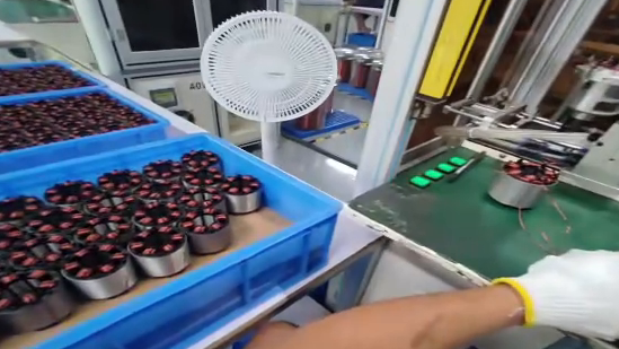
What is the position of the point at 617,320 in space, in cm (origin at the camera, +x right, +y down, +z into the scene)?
(22.7, 14.2, 23.7)

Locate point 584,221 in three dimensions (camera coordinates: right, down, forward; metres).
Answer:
(0.392, 0.089, 0.474)

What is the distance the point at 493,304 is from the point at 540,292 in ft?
0.127

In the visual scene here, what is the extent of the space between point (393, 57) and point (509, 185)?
280 mm

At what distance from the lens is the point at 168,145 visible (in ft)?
2.042

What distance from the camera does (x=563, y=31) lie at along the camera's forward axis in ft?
3.018

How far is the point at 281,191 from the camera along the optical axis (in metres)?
0.551

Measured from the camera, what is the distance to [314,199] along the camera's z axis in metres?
0.488

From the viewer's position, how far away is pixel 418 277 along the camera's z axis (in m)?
0.796

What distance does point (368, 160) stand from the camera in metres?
0.636

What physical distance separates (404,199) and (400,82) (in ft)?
0.745

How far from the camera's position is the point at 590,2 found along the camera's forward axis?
870 mm

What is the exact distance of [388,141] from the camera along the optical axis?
57.2 cm

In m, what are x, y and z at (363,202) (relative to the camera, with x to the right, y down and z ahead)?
(0.067, 0.046, 0.421)

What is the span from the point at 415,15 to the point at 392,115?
170mm

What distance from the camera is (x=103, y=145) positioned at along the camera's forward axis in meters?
0.809
